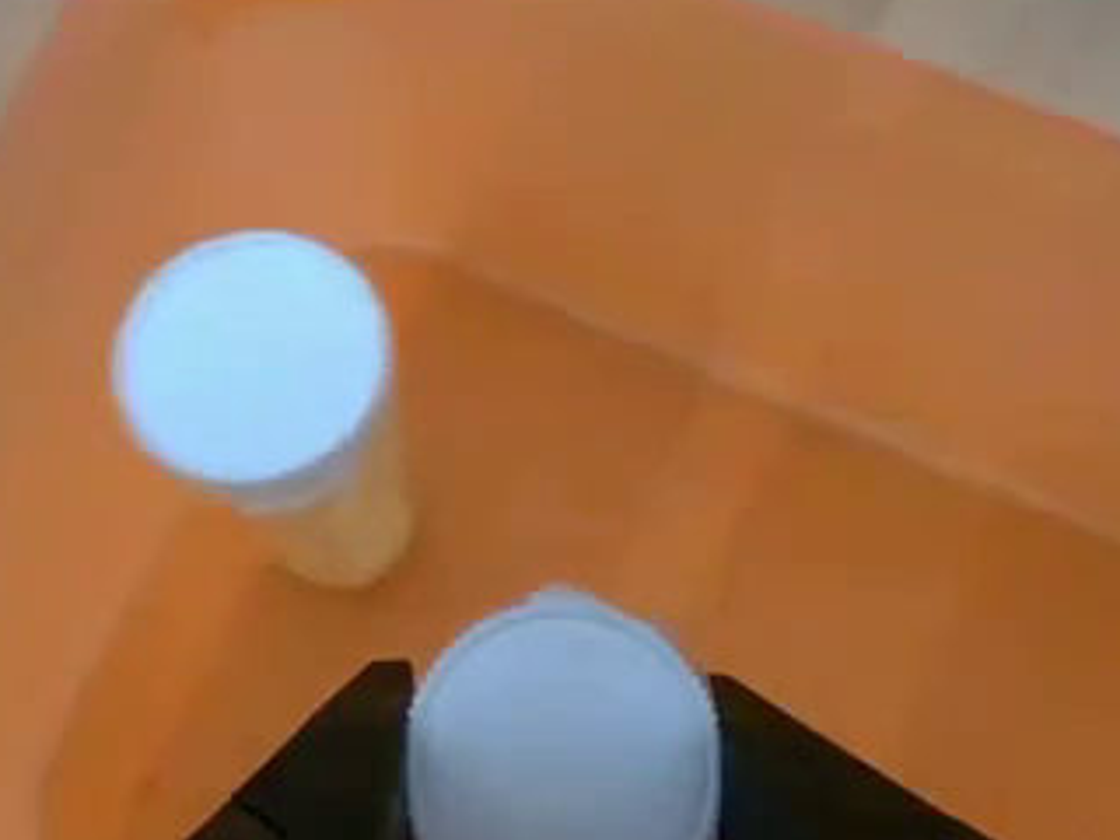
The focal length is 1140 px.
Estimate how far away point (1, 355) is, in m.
0.171
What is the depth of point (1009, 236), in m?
0.174
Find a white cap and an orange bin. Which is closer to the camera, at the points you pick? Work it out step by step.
White cap: at (257, 334), depth: about 10.2 cm
Orange bin: at (1051, 449), depth: about 16.5 cm
Comparison: 10.2 < 16.5
Closer to the camera: white cap
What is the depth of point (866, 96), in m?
0.180
